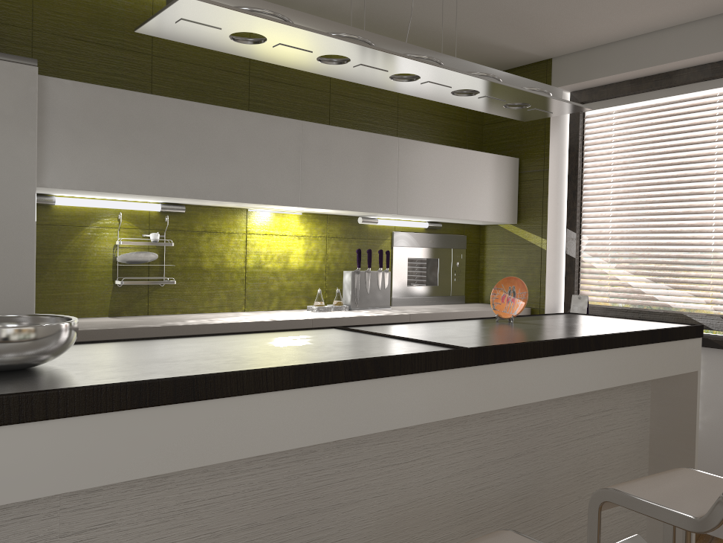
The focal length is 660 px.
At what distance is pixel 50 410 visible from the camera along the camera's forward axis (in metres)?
1.21

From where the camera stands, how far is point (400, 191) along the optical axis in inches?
146

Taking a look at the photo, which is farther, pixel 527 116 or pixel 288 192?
pixel 288 192

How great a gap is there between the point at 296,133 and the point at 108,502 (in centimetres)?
216

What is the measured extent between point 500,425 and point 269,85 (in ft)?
7.20

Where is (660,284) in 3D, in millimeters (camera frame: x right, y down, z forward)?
(1735, 75, 3814)

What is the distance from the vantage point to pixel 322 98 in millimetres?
3758

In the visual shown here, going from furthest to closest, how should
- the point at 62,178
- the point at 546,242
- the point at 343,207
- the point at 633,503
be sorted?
the point at 546,242, the point at 343,207, the point at 62,178, the point at 633,503

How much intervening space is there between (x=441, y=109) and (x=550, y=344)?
2.56 m

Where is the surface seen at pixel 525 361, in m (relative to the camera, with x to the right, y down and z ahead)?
(0.52, 0.28, 2.08)

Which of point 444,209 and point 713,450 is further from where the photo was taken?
point 444,209

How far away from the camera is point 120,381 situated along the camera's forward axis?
52.2 inches

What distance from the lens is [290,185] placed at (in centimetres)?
325

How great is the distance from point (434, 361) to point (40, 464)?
1003 millimetres

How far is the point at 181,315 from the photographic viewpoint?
3.24 metres

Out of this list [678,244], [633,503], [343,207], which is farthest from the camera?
[678,244]

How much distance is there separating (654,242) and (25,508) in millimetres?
3508

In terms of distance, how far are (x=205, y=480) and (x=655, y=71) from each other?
3.37m

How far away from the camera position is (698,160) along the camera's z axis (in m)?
3.65

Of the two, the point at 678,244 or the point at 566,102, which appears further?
the point at 678,244

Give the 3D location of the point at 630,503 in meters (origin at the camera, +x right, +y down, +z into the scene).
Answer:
(0.75, 0.65, 1.84)

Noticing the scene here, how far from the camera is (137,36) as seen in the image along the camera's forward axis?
3.10m

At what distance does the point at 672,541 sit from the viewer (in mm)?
2151
